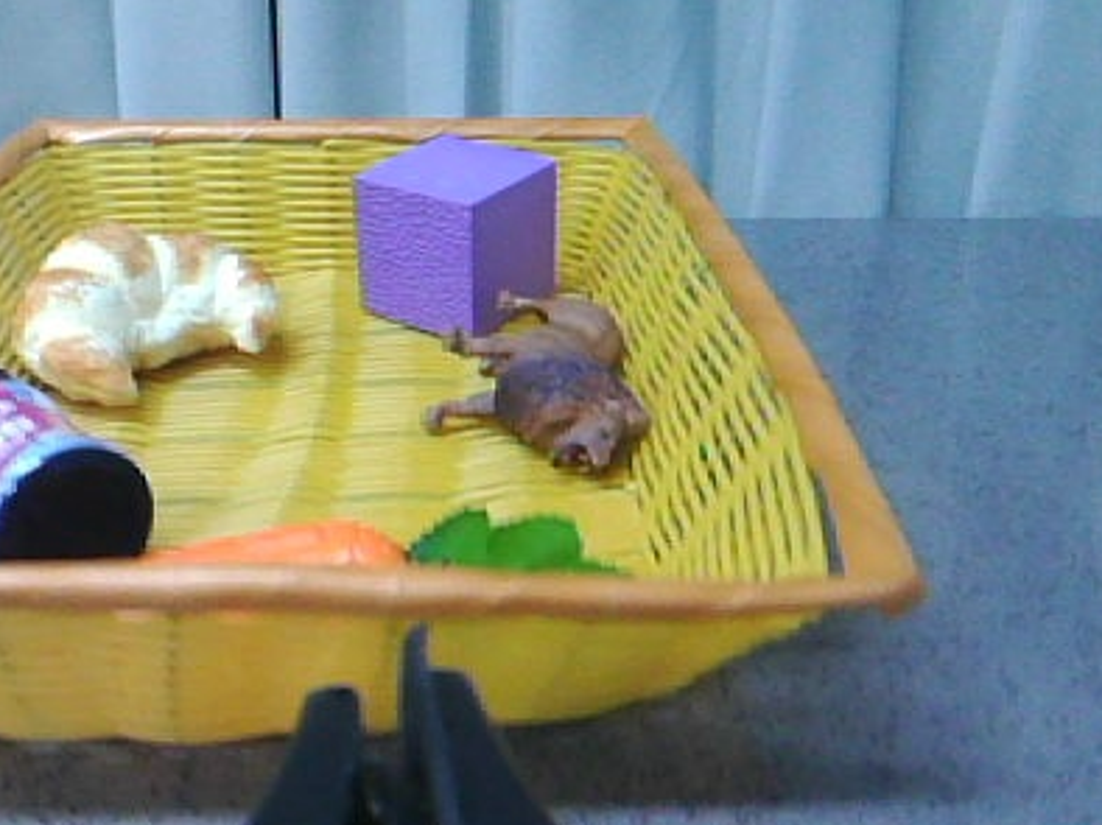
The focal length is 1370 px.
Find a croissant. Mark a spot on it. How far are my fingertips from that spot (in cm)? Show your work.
Where the fingertips would meet: at (401, 787), depth ≈ 11.7 cm
Croissant: at (124, 300), depth ≈ 50.7 cm
Forward = object depth - fingertip depth = 50.7 - 11.7 = 39.0 cm
Right of the fingertips ≈ -9.2 cm
Down from the fingertips ≈ -7.2 cm
Total distance = √(forward² + right² + down²) = √(39.0² + (-9.2)² + (-7.2)²) = 40.7 cm
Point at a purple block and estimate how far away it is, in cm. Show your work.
Location: (460, 211)
Edges: (359, 233), (555, 233)
Size in pixels = 555 - 359 = 196 px
Actual size ≈ 7.9 cm
Depth = focal length · actual size / size in pixels = 1370 · 7.9 / 196 = 55.2 cm
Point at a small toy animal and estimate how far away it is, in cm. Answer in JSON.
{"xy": [557, 392], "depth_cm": 44.7}
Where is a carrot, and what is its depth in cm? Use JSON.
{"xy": [339, 541], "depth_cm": 32.4}
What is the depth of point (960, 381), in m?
0.537
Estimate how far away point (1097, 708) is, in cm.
34.1
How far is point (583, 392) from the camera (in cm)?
44.5
